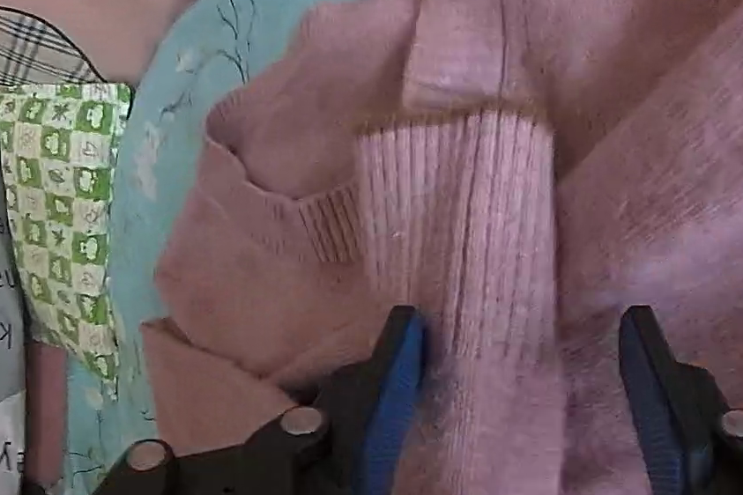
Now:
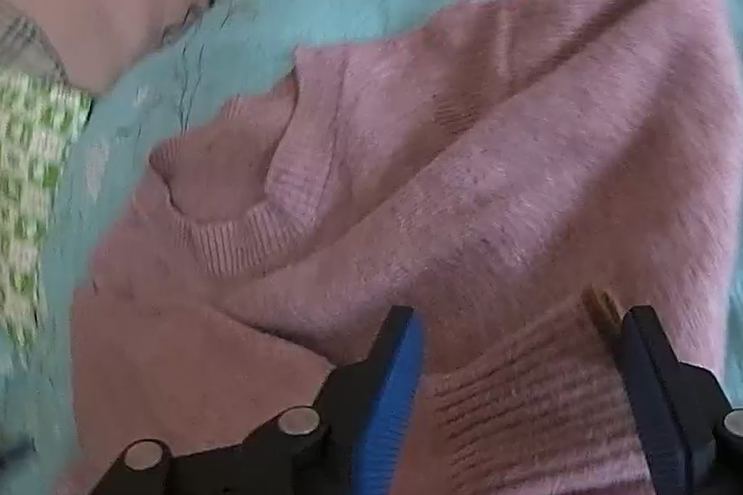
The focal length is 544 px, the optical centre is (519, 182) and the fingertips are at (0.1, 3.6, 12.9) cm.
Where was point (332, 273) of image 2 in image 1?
[578, 234]
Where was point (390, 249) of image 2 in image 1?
[693, 177]
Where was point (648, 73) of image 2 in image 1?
out of view
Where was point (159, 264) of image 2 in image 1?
[243, 260]
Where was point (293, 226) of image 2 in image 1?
[463, 164]
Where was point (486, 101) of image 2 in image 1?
out of view
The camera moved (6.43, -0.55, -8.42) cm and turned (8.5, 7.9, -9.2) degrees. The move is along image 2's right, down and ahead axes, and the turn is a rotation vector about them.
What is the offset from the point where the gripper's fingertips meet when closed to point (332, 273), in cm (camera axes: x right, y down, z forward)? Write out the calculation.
Match in image 1: (578, 234)
Lens distortion: small
With the camera's turn undone = (578, 234) rotated by (-8.5, -7.9, 9.2) degrees = (488, 320)
Parallax in x = 488 - 332 = 156 px
Pixels from centre = 488 - 519 = -31 px
Depth = (focal length * move right - pixels from centre * move ahead) / parallax = (544 * 6.43 - (-31) * (-8.42)) / 156 = (3497.92 - 261.02) / 156 = 3236.9 / 156 = 20.7 cm
Right of the camera ~ -7.5 cm
Down from the camera ~ 3.7 cm
Offset = (right, down, depth) - fingertips = (-7.5, 3.7, 20.7) - (0.1, 3.6, 12.9) = (-7.6, 0.1, 7.8) cm
Is that point where the fingertips would close? no
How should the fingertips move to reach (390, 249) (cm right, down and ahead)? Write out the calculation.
Match in image 1: (693, 177)
Lens distortion: small
With the camera's turn undone = (693, 177) rotated by (-8.5, -7.9, 9.2) degrees = (607, 278)
Parallax in x = 607 - 390 = 217 px
Pixels from centre = 607 - 519 = 88 px
Depth = (focal length * move right - pixels from centre * move ahead) / parallax = (544 * 6.43 - 88 * (-8.42)) / 217 = (3497.92 - (-740.96)) / 217 = 4238.88 / 217 = 19.5 cm
Right of the camera ~ -4.8 cm
Down from the camera ~ 2.5 cm
Offset = (right, down, depth) - fingertips = (-4.8, 2.5, 19.5) - (0.1, 3.6, 12.9) = (-4.9, -1.1, 6.6) cm
Is that point where the fingertips would close? no
